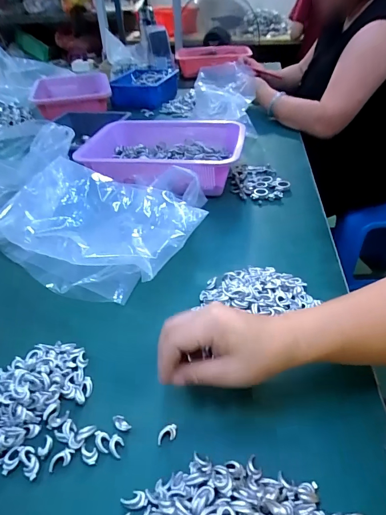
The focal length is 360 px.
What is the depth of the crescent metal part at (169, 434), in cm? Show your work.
Edges: (176, 424), (158, 445)
True size ≈ 2.4 cm
Apparent size = sqrt((176 - 158)^2 + (445 - 424)^2) = 28 px
Distance = focal length * true size / apparent size = 360 * 2.4 / 28 = 30.9 cm
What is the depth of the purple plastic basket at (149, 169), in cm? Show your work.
Edges: (72, 154), (239, 158)
True size ≈ 34.2 cm
Apparent size = sqrt((239 - 72)^2 + (158 - 154)^2) = 167 px
Distance = focal length * true size / apparent size = 360 * 34.2 / 167 = 73.7 cm
